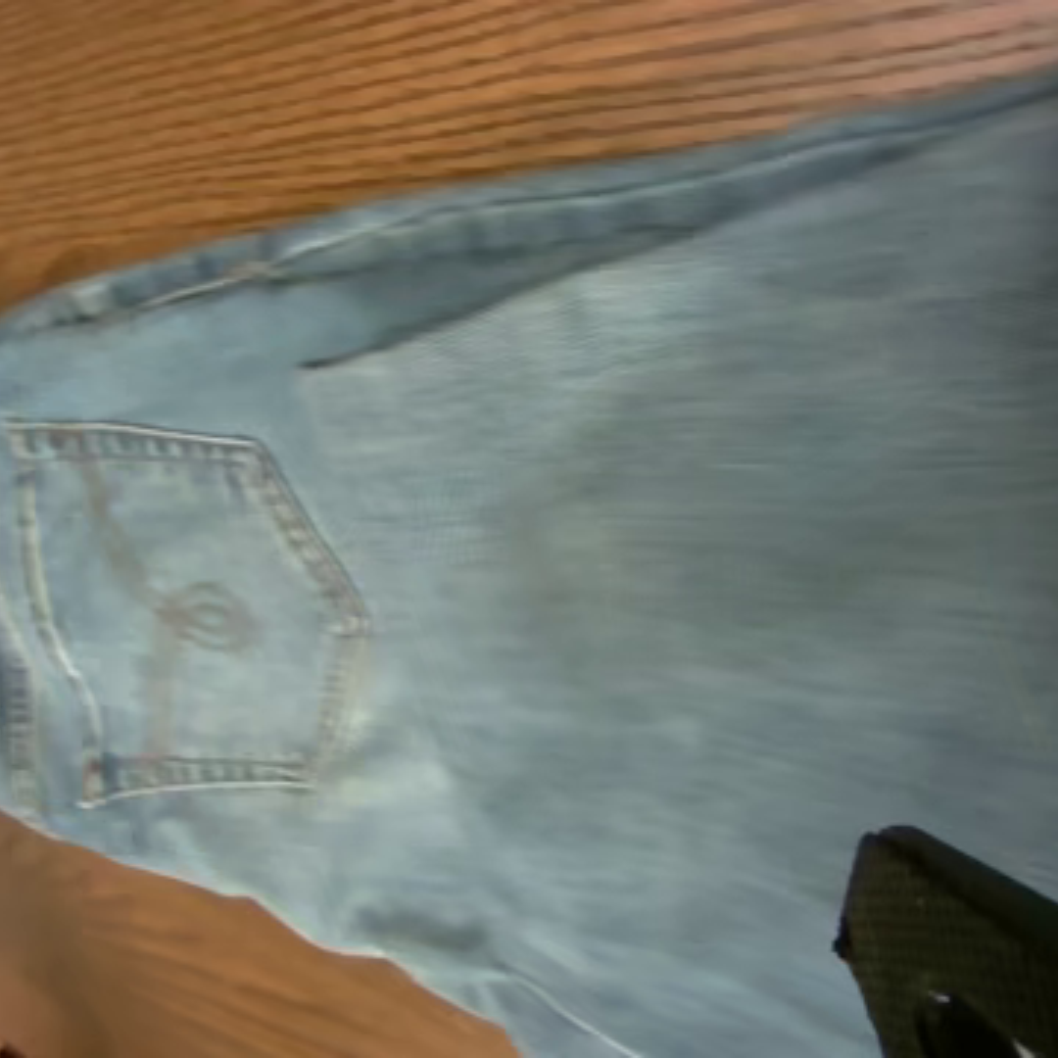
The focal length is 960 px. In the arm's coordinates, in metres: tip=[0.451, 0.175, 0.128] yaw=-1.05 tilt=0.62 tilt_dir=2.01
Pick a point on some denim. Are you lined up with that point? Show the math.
Denim: at (609, 527)
Where the gripper would land if it went straight down: (786, 498)
Offset right in the image ≈ -0.038 m
Offset up in the image ≈ -0.016 m
Image right, in the arm's axes = (cos(yaw), sin(yaw)) = (cos(-1.05), sin(-1.05)) = (0.498, -0.867)
Image up, in the arm's axes = (-sin(yaw), cos(yaw)) = (0.867, 0.498)
Move = offset right · image right + offset up · image up = -0.038 · (0.498, -0.867) + (-0.016) · (0.867, 0.498) = (-0.033, 0.025) m
Goal = tip + move = (0.451, 0.175) + (-0.033, 0.025) = (0.418, 0.200) m
Distance to move = √((-0.033)² + 0.025²) = 0.041 m
Lined up (within 0.02 m)? 0.041 ≥ 0.02, so no
